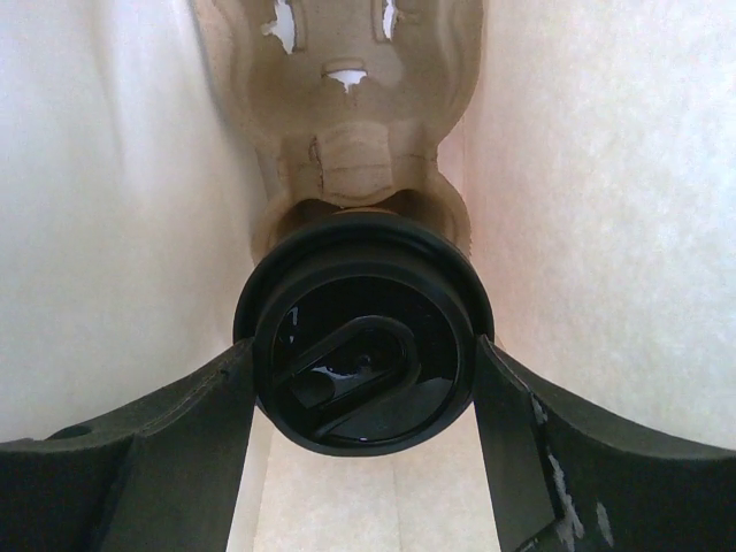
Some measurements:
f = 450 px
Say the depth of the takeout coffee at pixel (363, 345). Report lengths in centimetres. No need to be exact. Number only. 13
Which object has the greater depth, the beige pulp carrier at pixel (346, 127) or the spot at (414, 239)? beige pulp carrier at pixel (346, 127)
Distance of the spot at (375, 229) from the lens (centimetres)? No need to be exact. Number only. 13
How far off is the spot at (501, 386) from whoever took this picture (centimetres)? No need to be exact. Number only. 10
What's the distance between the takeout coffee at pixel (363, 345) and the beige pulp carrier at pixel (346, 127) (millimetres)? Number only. 94
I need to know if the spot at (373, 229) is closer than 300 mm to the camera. Yes.
